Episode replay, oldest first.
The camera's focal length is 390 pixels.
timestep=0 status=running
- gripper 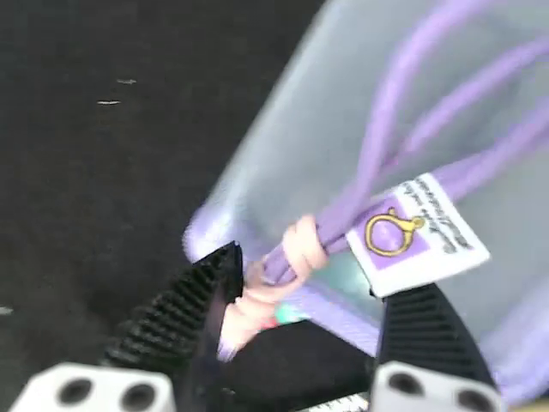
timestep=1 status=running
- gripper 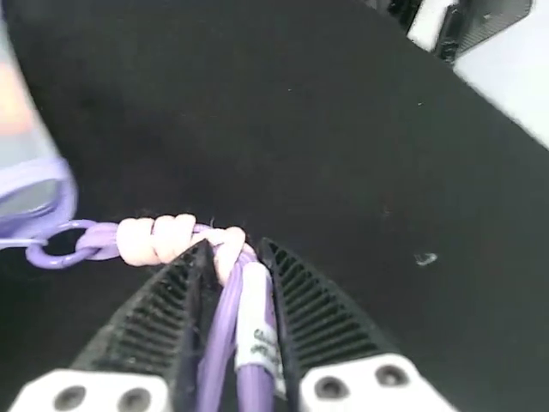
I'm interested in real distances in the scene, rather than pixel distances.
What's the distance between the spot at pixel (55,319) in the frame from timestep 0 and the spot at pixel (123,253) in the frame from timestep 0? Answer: 5.9 cm
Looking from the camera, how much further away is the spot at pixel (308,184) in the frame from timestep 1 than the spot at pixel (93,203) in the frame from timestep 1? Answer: 4.7 cm
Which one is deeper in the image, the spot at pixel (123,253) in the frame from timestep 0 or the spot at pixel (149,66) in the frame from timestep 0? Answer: the spot at pixel (123,253) in the frame from timestep 0
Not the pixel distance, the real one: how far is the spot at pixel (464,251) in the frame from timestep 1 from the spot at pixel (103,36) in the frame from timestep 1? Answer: 34.5 cm
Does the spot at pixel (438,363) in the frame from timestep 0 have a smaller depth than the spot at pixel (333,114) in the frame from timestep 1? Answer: yes
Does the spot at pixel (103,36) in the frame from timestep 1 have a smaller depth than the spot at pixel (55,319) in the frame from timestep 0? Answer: no
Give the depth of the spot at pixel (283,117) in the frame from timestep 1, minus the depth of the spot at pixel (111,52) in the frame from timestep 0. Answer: 17.1 cm
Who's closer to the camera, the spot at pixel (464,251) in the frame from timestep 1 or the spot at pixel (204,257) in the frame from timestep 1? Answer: the spot at pixel (204,257) in the frame from timestep 1
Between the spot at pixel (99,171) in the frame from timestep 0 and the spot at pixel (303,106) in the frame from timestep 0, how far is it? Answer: 9.0 cm
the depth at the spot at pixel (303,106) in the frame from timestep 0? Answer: 13.9 cm
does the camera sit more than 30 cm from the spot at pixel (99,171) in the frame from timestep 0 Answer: no
